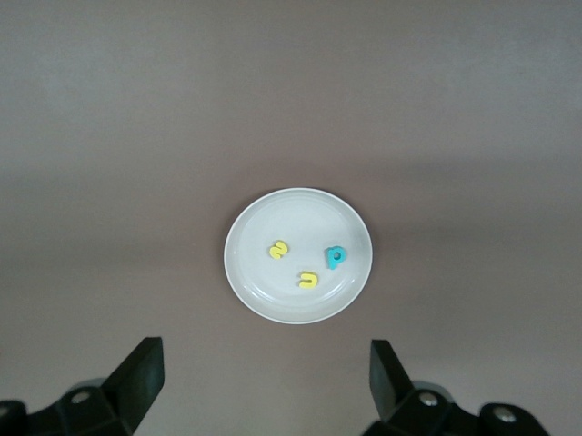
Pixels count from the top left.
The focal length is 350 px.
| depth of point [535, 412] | 0.592 m. |
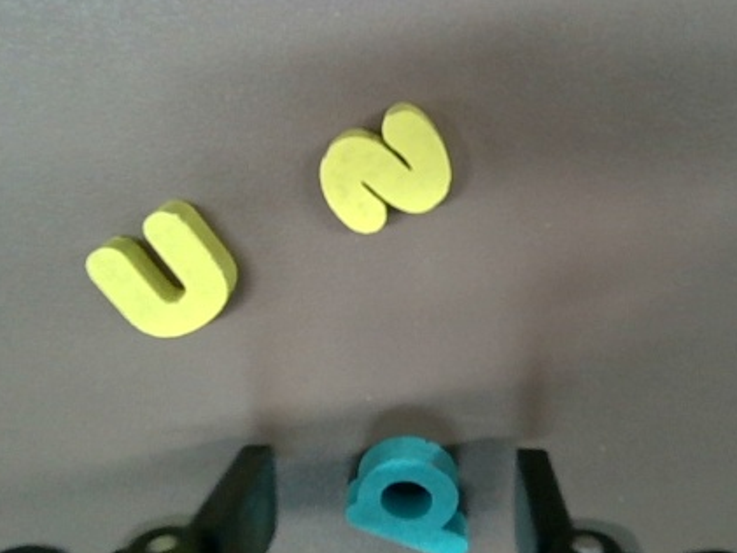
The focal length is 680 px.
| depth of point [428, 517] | 0.159 m. |
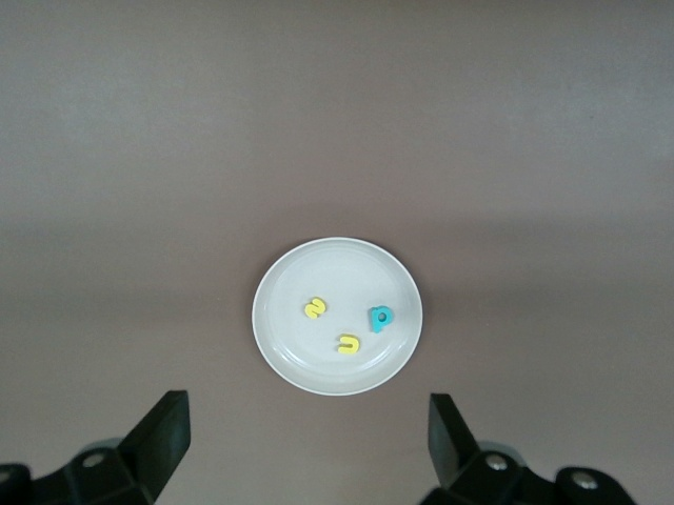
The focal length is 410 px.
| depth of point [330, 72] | 0.433 m. |
